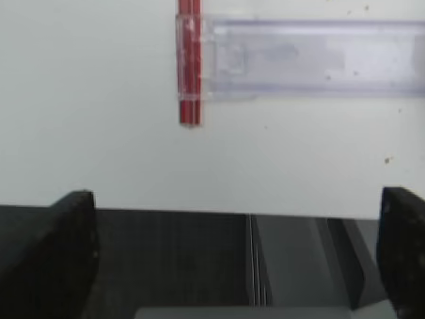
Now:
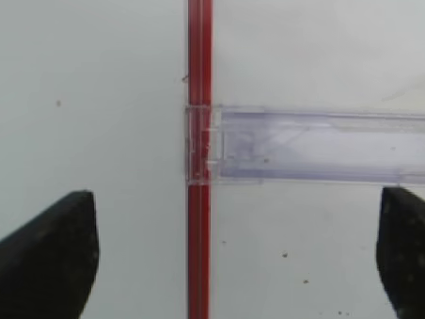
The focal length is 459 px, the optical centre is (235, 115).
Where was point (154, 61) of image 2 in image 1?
out of view
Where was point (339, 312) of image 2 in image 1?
out of view
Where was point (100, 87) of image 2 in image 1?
out of view
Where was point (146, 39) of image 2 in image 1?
out of view
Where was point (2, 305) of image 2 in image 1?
on the gripper
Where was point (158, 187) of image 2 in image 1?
out of view
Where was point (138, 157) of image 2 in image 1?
out of view
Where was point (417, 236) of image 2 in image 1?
on the gripper
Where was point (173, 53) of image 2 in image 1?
out of view
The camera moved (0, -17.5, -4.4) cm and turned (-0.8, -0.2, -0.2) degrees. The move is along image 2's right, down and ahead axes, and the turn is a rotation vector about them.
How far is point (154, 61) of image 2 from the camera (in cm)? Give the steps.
In image 1: out of view, so can't triangulate
Estimated depth ≈ 20.9 cm
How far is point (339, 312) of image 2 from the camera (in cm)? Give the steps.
In image 1: out of view, so can't triangulate
Estimated depth ≈ 24.7 cm
